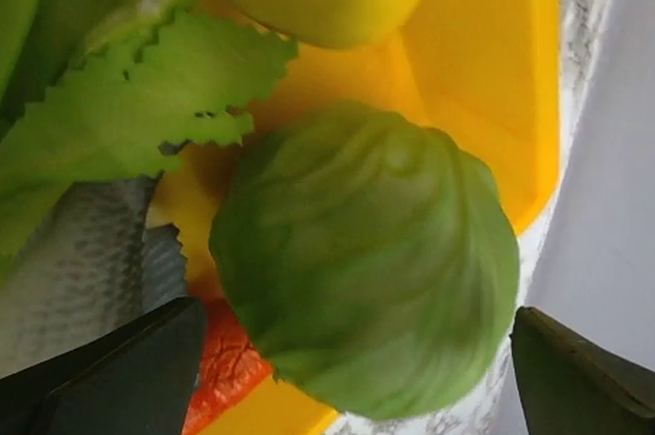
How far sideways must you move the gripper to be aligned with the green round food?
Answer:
right 0.4 centimeters
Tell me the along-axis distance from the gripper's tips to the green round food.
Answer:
0.6 centimeters
